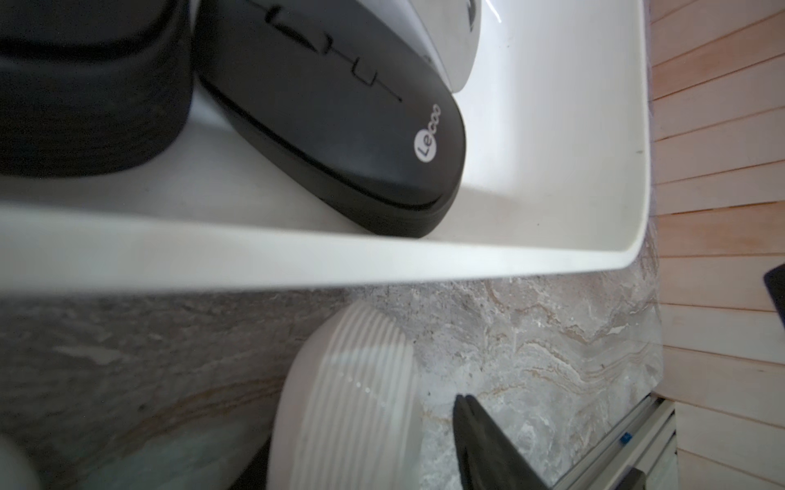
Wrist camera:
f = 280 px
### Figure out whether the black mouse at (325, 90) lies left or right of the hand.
left

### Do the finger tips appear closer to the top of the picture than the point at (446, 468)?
yes

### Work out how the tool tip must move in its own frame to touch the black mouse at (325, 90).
left: 1.6 cm / up: 9.1 cm / forward: 2.1 cm

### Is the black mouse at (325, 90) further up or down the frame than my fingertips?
up

